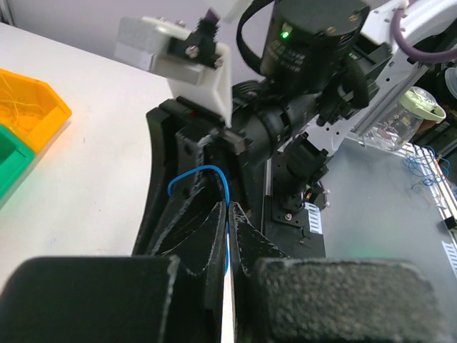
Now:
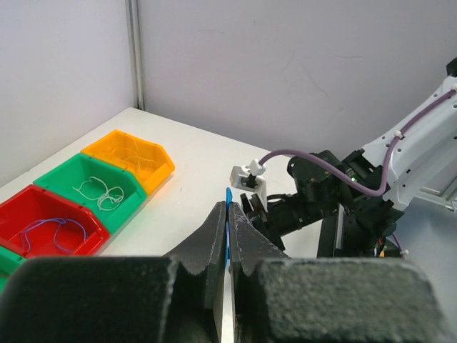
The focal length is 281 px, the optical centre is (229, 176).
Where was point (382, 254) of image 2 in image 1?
[309, 196]
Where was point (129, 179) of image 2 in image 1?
[2, 134]
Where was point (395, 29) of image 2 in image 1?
out of view
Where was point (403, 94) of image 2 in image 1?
hidden
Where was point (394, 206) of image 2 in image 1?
[328, 155]
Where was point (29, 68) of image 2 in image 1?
out of view
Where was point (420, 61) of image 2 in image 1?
out of view
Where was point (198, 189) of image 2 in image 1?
[107, 138]
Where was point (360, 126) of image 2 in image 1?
hidden
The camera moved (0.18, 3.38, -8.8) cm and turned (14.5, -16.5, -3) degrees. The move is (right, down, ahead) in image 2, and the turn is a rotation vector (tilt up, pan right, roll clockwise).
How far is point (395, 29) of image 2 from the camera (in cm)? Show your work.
Match in image 1: out of view, so can't triangulate
Depth by eye ≈ 63.7 cm
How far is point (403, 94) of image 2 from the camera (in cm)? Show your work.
Match in image 1: hidden, so can't triangulate
Depth by eye ≈ 70.8 cm
